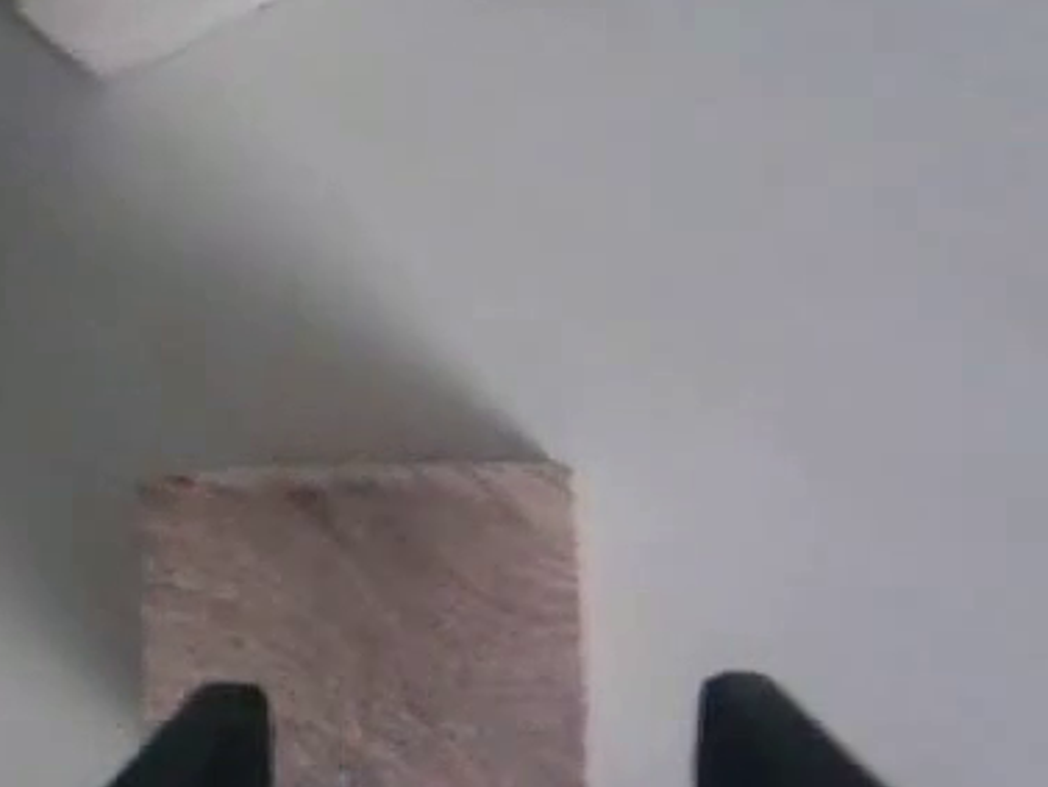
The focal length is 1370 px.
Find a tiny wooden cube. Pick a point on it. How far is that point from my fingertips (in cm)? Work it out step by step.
Where the fingertips would meet: at (484, 786), depth ≈ 12.0 cm
Tiny wooden cube: at (396, 604), depth ≈ 15.0 cm
Ahead = object depth - fingertip depth = 15.0 - 12.0 = 3.0 cm
Right of the fingertips ≈ -0.9 cm
Down from the fingertips ≈ -1.1 cm
Distance = √(ahead² + right² + down²) = √(3.0² + (-0.9)² + (-1.1)²) = 3.3 cm
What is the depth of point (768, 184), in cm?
20.4
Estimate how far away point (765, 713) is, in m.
0.107
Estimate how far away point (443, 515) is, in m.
0.151
